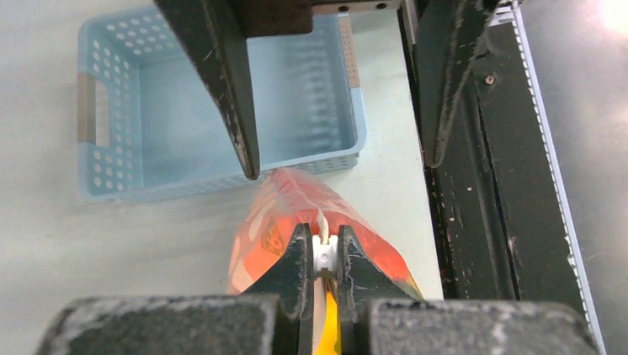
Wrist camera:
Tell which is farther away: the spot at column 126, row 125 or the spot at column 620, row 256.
the spot at column 126, row 125
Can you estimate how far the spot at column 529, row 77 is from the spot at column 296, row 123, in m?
approx. 0.272 m
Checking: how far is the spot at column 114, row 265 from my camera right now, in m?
approx. 0.442 m
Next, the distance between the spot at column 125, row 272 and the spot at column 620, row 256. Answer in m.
approx. 0.541 m
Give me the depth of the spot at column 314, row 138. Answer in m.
approx. 0.429 m
